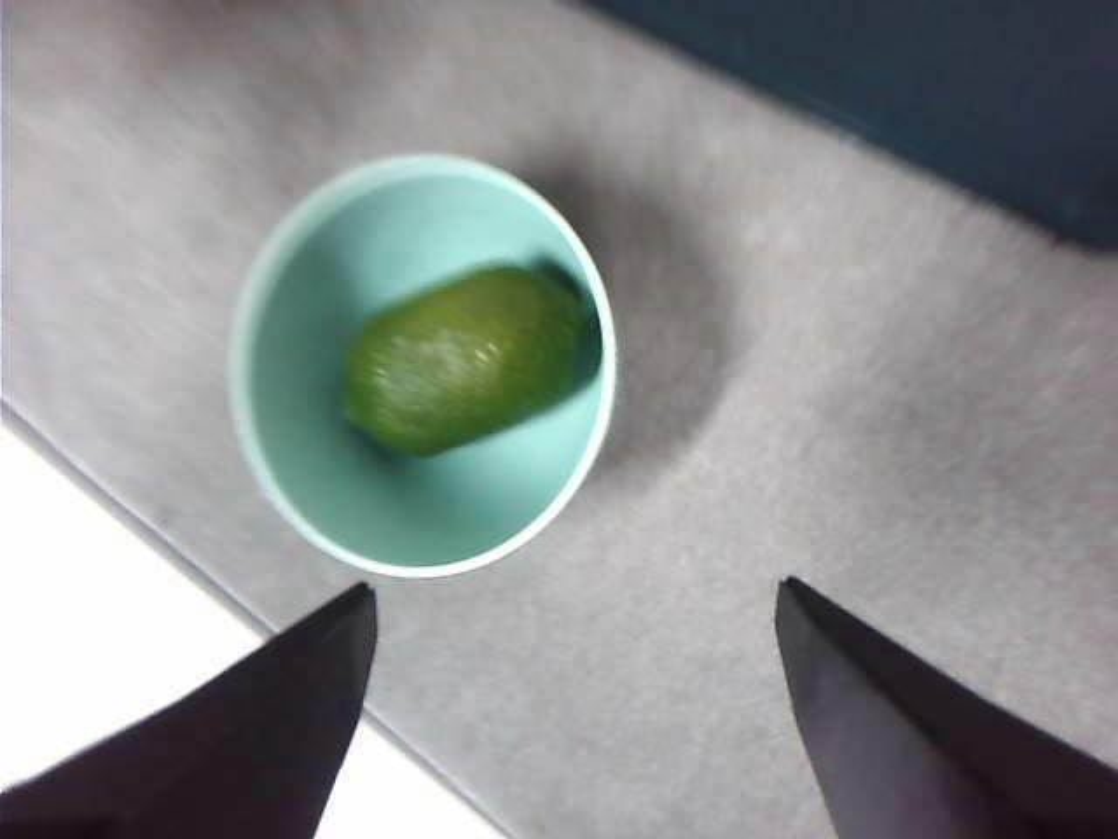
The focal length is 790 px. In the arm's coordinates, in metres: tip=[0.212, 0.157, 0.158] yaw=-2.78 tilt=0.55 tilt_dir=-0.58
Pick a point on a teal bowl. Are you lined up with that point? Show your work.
Teal bowl: at (402, 222)
Going straight down, the gripper lands at: (718, 536)
Offset right in the picture ≈ -0.093 m
Offset up in the picture ≈ 0.098 m
Picture right, in the arm's axes = (cos(yaw), sin(yaw)) = (cos(-2.78), sin(-2.78)) = (-0.935, -0.354)
Picture up, in the arm's axes = (-sin(yaw), cos(yaw)) = (0.354, -0.935)
Move = offset right × picture right + offset up × picture up = -0.093 × (-0.935, -0.354) + 0.098 × (0.354, -0.935) = (0.122, -0.059) m
Target = tip + move = (0.212, 0.157) + (0.122, -0.059) = (0.334, 0.098) m
Distance to move = √(0.122² + (-0.059)²) = 0.136 m
Lined up (within 0.02 m)? 0.136 ≥ 0.02, so no
